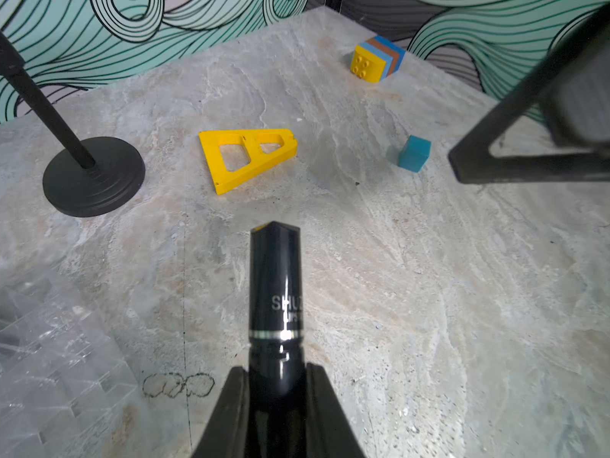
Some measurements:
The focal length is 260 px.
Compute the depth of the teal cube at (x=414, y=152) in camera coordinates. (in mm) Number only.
368

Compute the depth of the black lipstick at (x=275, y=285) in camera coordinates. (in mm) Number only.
85

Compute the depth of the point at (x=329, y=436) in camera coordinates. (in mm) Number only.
62

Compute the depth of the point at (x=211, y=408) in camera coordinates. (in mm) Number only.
206

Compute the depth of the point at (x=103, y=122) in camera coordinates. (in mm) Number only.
351

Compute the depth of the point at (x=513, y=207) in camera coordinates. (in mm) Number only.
378

